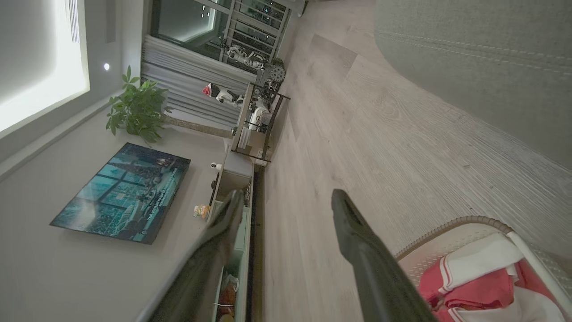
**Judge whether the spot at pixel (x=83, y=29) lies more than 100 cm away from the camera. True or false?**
True

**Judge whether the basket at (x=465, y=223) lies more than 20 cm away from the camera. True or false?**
True

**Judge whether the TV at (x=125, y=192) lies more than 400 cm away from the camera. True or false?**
False

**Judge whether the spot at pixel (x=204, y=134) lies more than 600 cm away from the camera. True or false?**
False

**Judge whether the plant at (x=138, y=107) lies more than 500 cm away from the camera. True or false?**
False

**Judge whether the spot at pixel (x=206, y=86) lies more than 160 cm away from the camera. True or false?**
True

